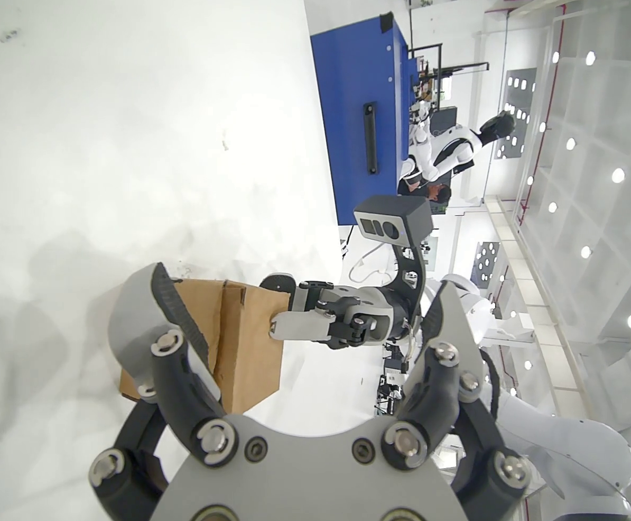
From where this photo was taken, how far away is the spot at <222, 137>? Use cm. 24.5 cm
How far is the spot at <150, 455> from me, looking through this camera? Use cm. 6.8 cm
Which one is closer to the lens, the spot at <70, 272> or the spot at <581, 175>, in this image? The spot at <70, 272>
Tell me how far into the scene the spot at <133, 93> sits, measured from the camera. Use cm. 16.4 cm
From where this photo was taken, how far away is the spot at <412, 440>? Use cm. 5.5 cm
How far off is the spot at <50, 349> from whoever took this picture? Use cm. 12.2 cm
